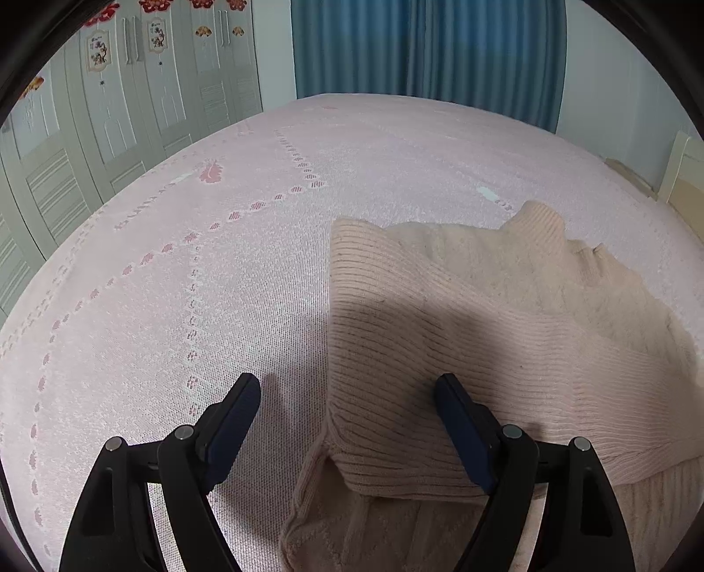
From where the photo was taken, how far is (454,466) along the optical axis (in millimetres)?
95

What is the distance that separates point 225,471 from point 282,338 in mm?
87

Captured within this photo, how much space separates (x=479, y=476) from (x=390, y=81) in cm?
201.4

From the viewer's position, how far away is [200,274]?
0.186 m

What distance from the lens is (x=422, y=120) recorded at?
54.3 centimetres

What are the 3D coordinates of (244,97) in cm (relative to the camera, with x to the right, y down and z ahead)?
(-76.5, -155.3, 148.0)

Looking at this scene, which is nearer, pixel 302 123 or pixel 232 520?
pixel 232 520

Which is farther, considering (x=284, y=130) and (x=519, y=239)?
(x=284, y=130)

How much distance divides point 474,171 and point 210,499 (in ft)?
1.394

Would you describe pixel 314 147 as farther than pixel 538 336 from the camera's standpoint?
Yes

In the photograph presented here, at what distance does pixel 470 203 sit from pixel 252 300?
23.0cm

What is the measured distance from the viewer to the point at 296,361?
138 mm

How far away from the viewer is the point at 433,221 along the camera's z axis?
22.2 cm

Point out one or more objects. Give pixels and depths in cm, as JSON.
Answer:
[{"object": "pale peach ribbed knit sweater", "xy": [462, 316], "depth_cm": 14.1}, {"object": "pink patterned bedspread", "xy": [220, 272], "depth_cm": 18.6}]

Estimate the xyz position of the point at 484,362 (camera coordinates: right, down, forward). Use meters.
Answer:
(0.071, 0.029, 0.125)

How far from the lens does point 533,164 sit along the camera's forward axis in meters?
0.378

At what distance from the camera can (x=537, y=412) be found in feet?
0.342

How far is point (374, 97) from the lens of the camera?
3.012 ft
